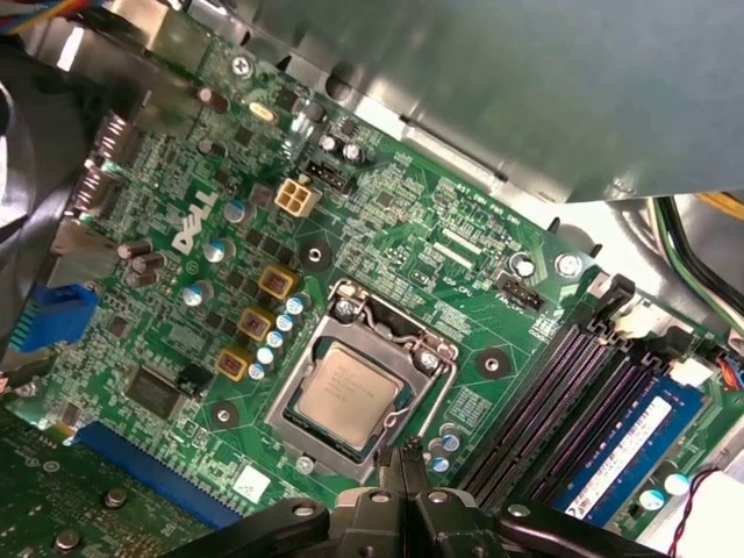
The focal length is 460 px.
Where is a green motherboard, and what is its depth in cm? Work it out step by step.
Location: (443, 258)
Endpoints: (103, 215), (482, 440)
Size in the image = sqrt((482 - 103)**2 + (440 - 215)**2) = 441 px
Physical size ~ 16.8 cm
Distance from the camera = focal length * physical size / size in the image = 460 * 16.8 / 441 = 17.5 cm
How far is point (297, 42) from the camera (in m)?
0.15
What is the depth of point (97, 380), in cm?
19.0
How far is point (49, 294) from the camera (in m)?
0.17
